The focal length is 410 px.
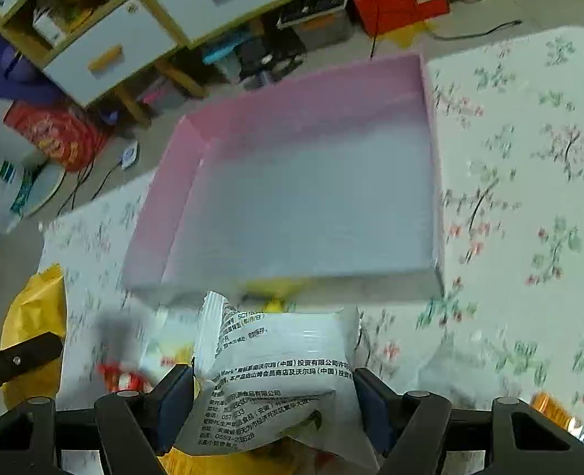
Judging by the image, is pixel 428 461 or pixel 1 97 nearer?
pixel 428 461

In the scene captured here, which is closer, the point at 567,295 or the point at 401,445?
the point at 401,445

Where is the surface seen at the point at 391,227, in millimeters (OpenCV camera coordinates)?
(70, -8, 286)

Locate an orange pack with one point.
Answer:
(556, 409)

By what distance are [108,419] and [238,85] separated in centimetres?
113.6

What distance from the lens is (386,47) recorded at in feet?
3.015

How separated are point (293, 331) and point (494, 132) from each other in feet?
0.802

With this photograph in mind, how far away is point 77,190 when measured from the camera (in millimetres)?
1277

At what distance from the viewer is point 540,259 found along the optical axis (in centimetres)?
22.6

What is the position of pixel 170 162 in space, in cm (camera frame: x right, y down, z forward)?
(-11.9, -7.6, 39.4)

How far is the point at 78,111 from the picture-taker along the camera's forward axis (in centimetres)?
123.4

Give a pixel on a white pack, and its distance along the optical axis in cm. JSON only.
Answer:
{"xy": [279, 373], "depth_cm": 12.9}

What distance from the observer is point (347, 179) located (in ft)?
1.074

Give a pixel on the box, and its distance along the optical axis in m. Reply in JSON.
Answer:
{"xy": [185, 185], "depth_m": 0.408}

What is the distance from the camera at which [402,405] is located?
9.7 cm

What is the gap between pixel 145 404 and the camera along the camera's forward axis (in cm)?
9.6

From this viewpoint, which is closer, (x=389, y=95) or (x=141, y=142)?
(x=389, y=95)

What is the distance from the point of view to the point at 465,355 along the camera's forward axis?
0.216 meters

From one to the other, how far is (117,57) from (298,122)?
836 millimetres

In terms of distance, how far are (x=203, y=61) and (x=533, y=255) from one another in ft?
3.393
